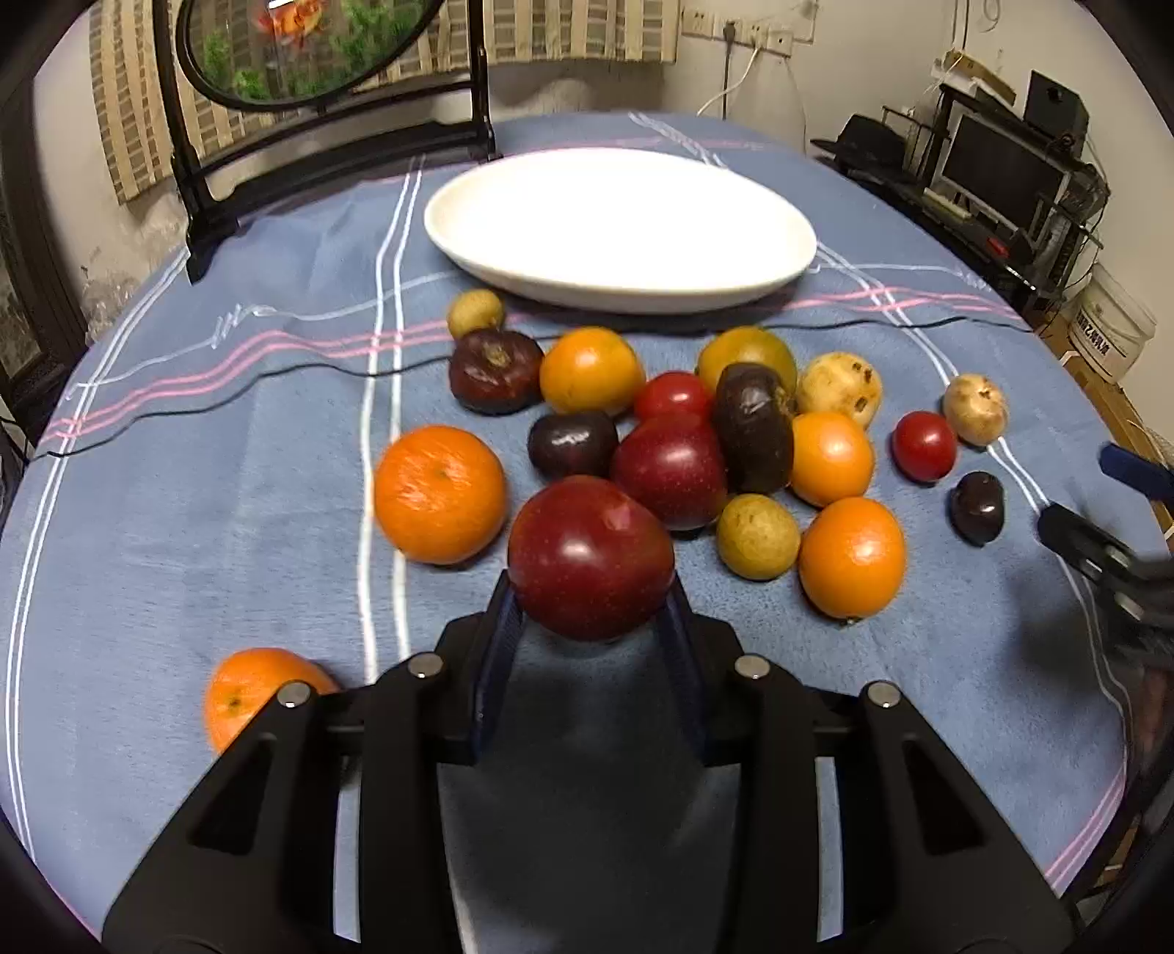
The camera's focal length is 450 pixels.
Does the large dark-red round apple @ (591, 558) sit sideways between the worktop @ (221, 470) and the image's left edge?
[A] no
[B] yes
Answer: A
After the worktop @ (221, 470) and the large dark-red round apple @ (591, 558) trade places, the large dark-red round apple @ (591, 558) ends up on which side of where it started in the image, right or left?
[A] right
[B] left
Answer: B
